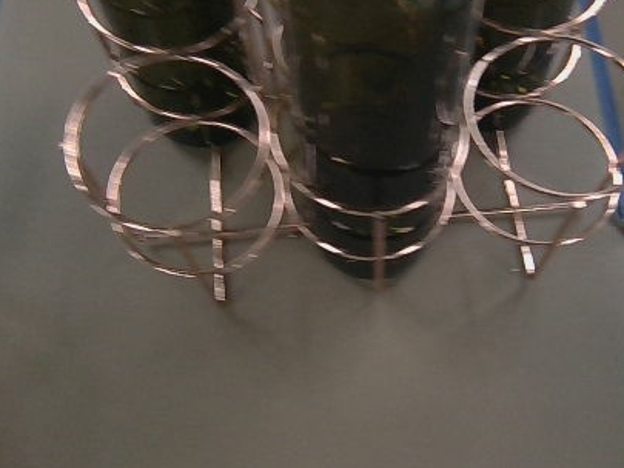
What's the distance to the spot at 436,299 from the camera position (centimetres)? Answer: about 42.9 centimetres
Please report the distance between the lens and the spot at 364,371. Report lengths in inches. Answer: about 16.5 inches
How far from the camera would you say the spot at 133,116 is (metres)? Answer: about 0.510 metres
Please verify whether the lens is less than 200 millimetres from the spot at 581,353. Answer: no
